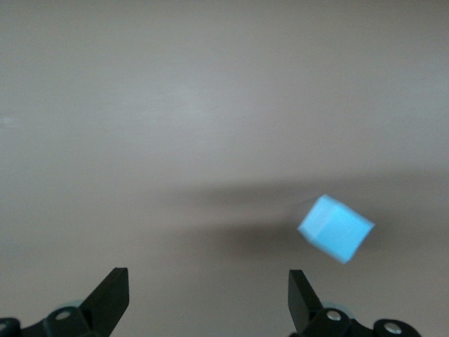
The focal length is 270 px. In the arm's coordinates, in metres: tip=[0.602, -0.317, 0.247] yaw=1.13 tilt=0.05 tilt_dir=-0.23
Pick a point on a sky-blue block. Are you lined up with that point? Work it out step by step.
Sky-blue block: at (331, 226)
Spot straight below the gripper: (218, 190)
Gap right in the picture: about 0.128 m
Gap up in the picture: about -0.021 m
Picture right, in the arm's axes = (cos(yaw), sin(yaw)) = (cos(1.13), sin(1.13)) = (0.427, 0.904)
Picture up, in the arm's axes = (-sin(yaw), cos(yaw)) = (-0.904, 0.427)
Move = gap right * picture right + gap up * picture up = 0.128 * (0.427, 0.904) + (-0.021) * (-0.904, 0.427) = (0.074, 0.107) m
New position = tip + move = (0.602, -0.317) + (0.074, 0.107) = (0.676, -0.210) m
Length of the move = sqrt(0.074^2 + 0.107^2) = 0.130 m
Lined up (within 0.02 m)? 0.130 >= 0.02, so no
